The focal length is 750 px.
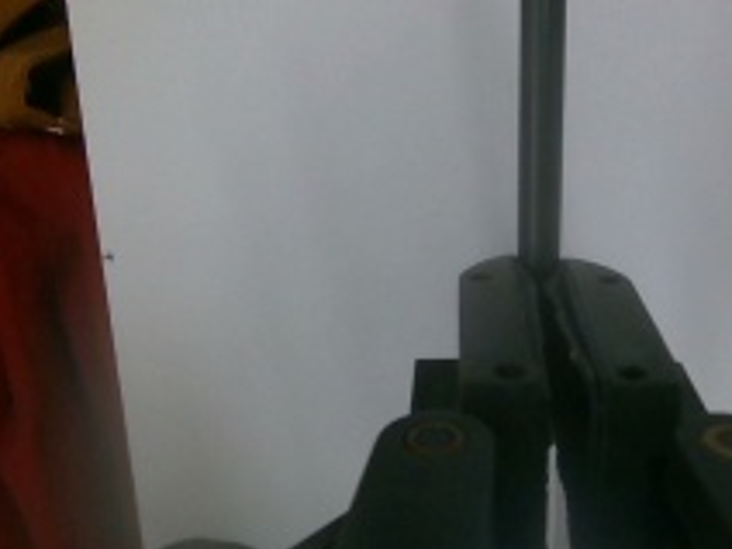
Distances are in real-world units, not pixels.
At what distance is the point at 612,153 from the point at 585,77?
0.02 meters

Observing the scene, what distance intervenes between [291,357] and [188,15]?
0.305 feet

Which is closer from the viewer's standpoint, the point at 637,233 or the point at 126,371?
the point at 637,233

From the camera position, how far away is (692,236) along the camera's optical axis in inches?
5.98

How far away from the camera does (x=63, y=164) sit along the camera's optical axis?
278mm

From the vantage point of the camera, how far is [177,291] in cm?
19.2

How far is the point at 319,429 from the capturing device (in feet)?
0.57

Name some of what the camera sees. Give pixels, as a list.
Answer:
- thin dark rod-like utensil (543, 53)

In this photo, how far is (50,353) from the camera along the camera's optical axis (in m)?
0.25

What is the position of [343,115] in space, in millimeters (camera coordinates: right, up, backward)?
(-5, 38, -182)

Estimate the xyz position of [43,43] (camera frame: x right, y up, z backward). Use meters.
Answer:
(-0.112, 0.082, -0.281)

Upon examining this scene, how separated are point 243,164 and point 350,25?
0.140 ft

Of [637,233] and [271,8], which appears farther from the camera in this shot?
[271,8]

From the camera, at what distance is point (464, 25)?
0.573 ft

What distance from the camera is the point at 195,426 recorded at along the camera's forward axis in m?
0.19

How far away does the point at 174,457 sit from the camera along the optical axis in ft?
0.61

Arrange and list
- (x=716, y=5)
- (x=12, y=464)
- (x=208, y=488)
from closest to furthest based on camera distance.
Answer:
(x=716, y=5)
(x=208, y=488)
(x=12, y=464)
